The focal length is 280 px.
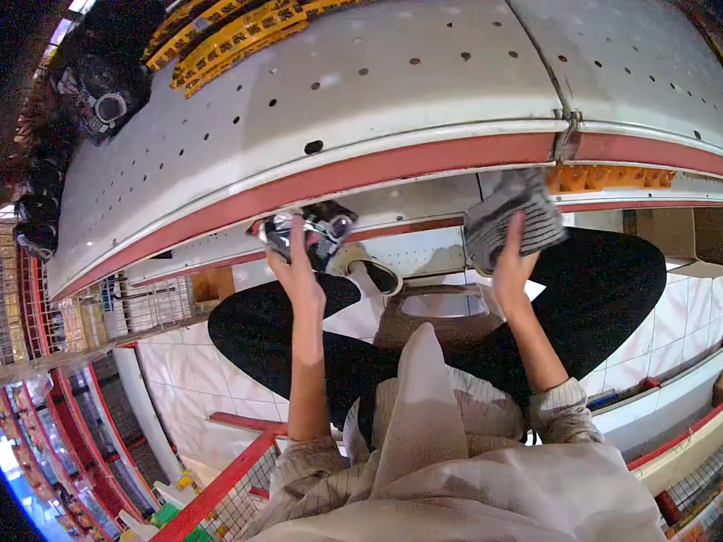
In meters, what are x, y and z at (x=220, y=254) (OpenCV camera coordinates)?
(-0.277, -0.033, 0.494)

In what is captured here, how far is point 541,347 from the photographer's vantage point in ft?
0.96

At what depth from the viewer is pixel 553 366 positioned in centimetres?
29.3

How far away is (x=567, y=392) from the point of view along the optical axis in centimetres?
27.8

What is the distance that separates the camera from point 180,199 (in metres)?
0.14

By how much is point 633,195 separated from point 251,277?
1083 millimetres

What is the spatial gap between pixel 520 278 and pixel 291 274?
10.83 inches

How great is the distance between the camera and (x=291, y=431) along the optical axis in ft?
1.11

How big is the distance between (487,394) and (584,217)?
630 mm

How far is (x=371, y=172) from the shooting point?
0.13m

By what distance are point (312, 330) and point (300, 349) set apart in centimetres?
3.2

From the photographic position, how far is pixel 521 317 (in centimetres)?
29.9

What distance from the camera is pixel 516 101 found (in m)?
0.09

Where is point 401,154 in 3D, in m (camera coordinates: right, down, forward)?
(0.018, -0.054, 0.120)

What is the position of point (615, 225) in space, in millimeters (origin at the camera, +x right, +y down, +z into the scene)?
(761, -147, 566)

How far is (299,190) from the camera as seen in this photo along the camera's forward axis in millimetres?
141

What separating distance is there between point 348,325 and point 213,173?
93.2 centimetres
